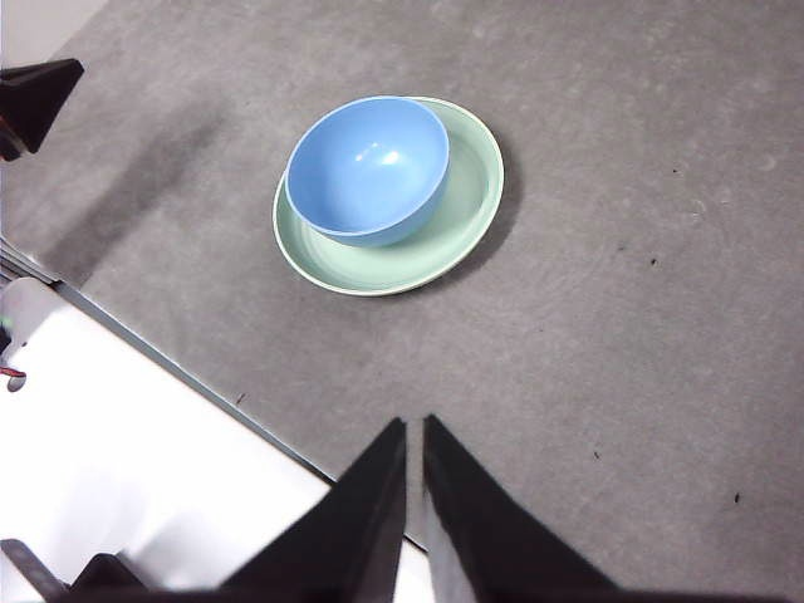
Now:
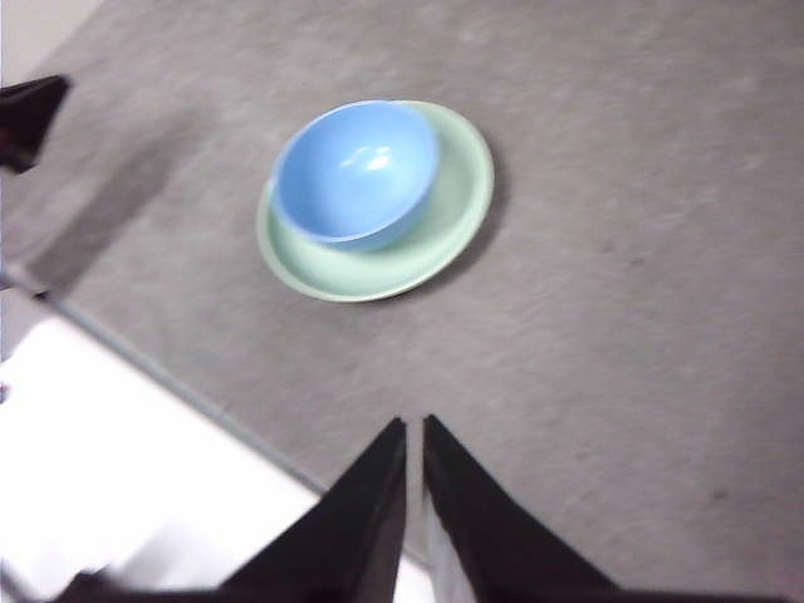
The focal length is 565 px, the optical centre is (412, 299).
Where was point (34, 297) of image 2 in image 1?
[47, 286]
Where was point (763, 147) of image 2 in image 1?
[781, 148]
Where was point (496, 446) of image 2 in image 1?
[509, 443]
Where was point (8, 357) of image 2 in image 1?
[22, 345]
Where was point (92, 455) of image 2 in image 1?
[103, 445]
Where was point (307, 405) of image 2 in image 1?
[319, 399]
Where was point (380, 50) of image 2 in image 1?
[394, 46]
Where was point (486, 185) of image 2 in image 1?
[499, 182]
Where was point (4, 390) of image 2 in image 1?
[18, 377]
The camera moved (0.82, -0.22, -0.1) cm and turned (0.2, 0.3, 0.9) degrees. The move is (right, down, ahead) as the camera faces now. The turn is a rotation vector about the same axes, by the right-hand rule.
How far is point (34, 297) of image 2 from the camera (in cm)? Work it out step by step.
Match in image 1: (47, 286)
Lens distortion: small
Without the rotation = (47, 286) rotated by (-0.2, -0.3, -0.9) degrees = (43, 294)
Shift in x = 43 - 34 = 9 px, too small to triangulate
Depth by eye ~ 54.8 cm
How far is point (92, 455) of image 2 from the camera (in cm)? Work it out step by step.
Match in image 1: (103, 445)
Lens distortion: small
Without the rotation = (103, 445) rotated by (-0.2, -0.3, -0.9) degrees = (101, 452)
Shift in x = 101 - 92 = 9 px, too small to triangulate
Depth by eye ~ 45.3 cm
